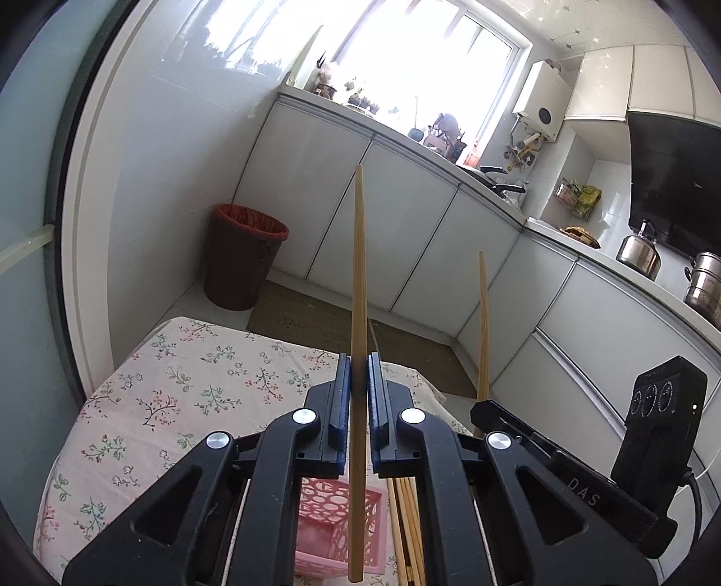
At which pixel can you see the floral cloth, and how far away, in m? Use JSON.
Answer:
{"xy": [180, 388], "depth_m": 0.272}

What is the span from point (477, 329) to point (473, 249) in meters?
0.380

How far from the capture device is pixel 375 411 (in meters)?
0.088

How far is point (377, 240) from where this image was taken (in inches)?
43.29

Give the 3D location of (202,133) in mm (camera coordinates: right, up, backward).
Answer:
(-358, 366, -476)

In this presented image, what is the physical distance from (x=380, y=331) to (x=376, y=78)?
4.833 feet

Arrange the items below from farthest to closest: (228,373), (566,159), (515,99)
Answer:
(515,99)
(566,159)
(228,373)

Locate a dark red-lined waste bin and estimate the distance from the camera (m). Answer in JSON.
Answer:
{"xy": [244, 257], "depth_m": 0.789}

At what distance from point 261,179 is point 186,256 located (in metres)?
0.418

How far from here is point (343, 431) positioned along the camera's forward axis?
8.2 centimetres

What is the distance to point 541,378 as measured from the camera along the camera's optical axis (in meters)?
0.799

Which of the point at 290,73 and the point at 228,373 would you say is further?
the point at 290,73

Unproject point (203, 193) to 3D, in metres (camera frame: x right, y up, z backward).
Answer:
(-0.444, 0.286, -0.656)

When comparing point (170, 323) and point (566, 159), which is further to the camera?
point (566, 159)

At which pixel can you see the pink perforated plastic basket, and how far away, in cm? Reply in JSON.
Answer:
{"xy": [316, 519], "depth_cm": 20.2}

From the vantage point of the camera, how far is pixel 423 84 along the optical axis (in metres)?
1.340

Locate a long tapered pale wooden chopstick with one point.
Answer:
[358, 289]

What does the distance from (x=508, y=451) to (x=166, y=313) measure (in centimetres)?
89.0

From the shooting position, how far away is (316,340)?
952mm

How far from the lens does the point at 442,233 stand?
111.1 cm

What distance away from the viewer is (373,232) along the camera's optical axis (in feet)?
3.546
